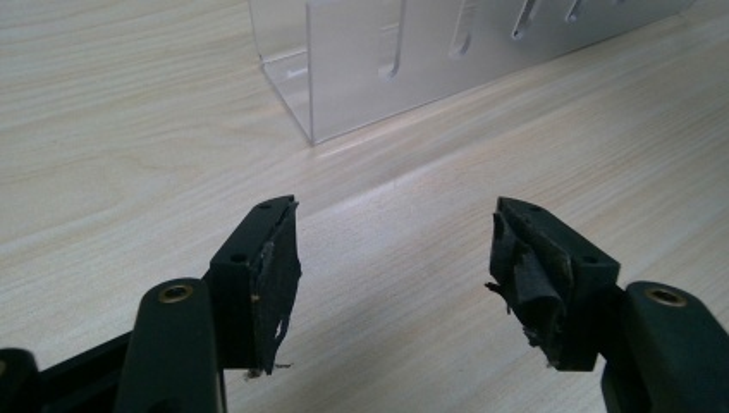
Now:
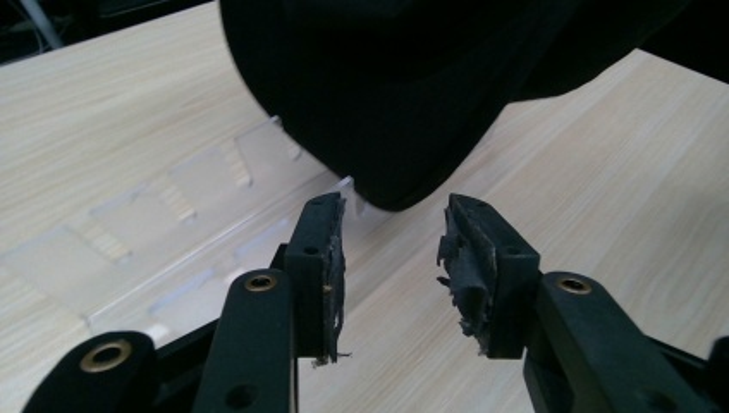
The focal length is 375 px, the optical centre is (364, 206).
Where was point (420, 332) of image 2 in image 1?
[606, 158]
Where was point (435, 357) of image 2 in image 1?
[624, 181]
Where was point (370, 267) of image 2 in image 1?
[549, 92]
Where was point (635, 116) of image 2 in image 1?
out of view
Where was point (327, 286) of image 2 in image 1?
on the gripper
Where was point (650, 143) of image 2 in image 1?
out of view
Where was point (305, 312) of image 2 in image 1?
on the gripper
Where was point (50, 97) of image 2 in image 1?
out of view
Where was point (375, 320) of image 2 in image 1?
[557, 137]
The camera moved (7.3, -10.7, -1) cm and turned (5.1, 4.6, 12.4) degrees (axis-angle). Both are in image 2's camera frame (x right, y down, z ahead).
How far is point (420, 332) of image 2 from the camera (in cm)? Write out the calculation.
Match in image 1: (606, 158)
Lens distortion: small
Without the rotation = (606, 158) rotated by (-5.1, -4.6, -12.4) degrees = (552, 148)
Disparity in y = 148 - 332 = -184 px
Pixels from centre = 148 - 206 = -58 px
Depth = (focal length * move down - pixels from centre * move ahead) / disparity = (375 * (-10.7) - (-58) * (-1)) / (-184) = (-4012.5 - 58) / (-184) = -4070.5 / (-184) = 22.1 cm
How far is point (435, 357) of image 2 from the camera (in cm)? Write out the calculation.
Match in image 1: (624, 181)
Lens distortion: small
Without the rotation = (624, 181) rotated by (-5.1, -4.6, -12.4) degrees = (573, 166)
Disparity in y = 166 - 357 = -191 px
Pixels from centre = 166 - 206 = -40 px
Depth = (focal length * move down - pixels from centre * move ahead) / disparity = (375 * (-10.7) - (-40) * (-1)) / (-191) = (-4012.5 - 40) / (-191) = -4052.5 / (-191) = 21.2 cm
